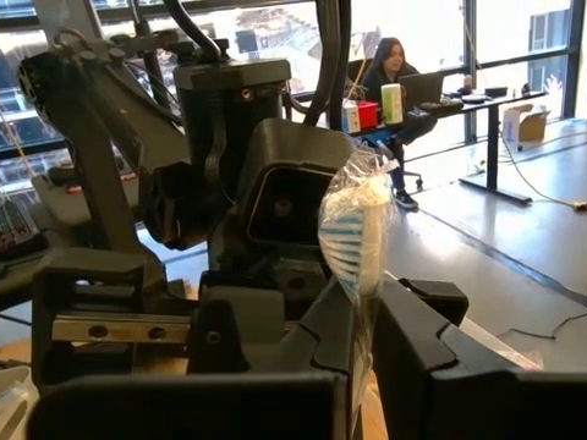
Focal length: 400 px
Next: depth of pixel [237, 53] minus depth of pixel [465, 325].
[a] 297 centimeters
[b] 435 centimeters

a

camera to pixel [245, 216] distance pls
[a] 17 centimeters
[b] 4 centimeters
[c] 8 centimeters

a

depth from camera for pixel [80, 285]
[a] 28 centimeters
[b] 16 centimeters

b

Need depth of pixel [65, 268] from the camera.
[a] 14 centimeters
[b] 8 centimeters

a

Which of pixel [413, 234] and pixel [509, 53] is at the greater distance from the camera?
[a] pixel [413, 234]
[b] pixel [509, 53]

b

